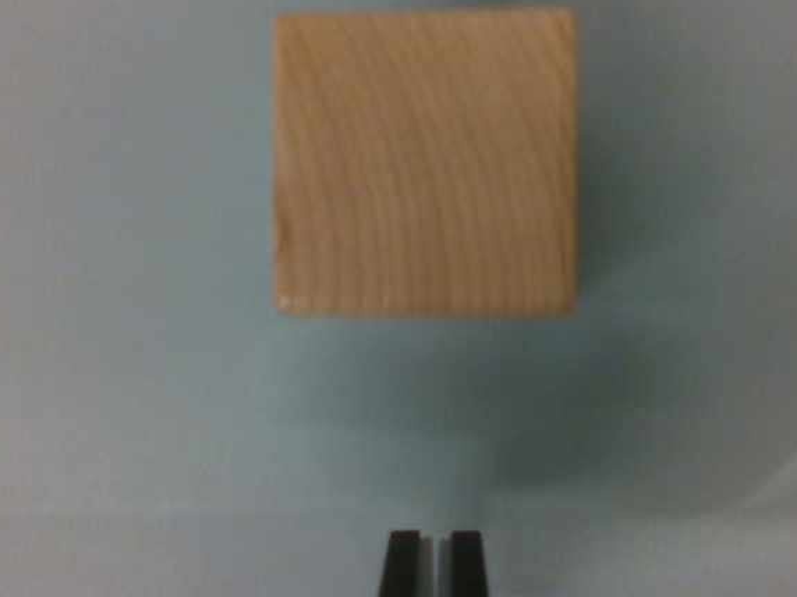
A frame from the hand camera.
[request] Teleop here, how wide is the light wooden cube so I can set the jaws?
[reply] 4.3 cm.
